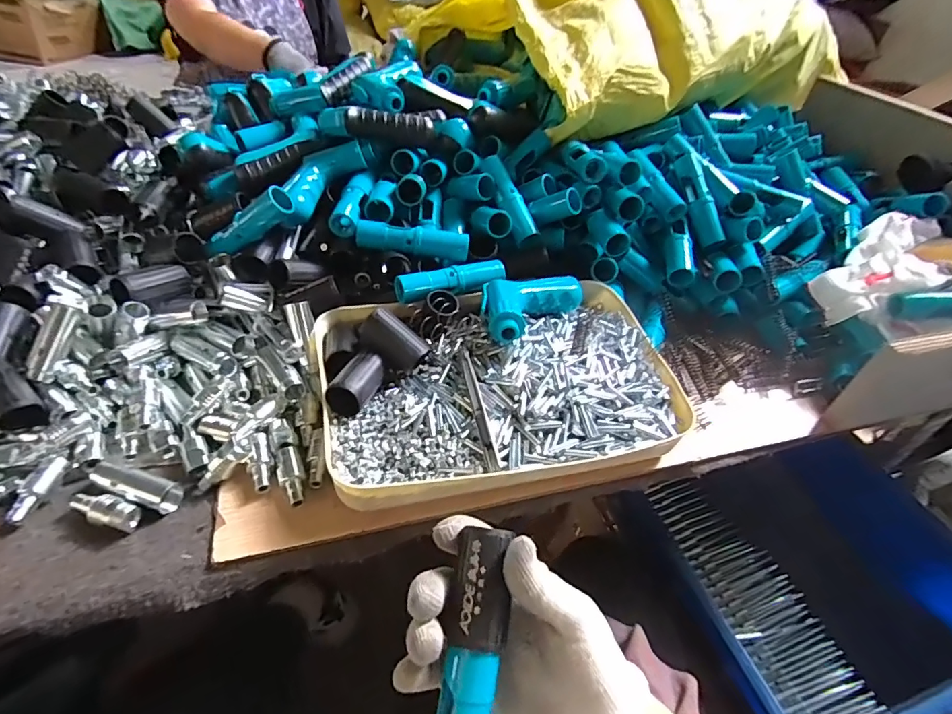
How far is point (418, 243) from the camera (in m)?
0.514
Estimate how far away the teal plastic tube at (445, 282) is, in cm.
51.4
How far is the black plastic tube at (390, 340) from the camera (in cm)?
45.5
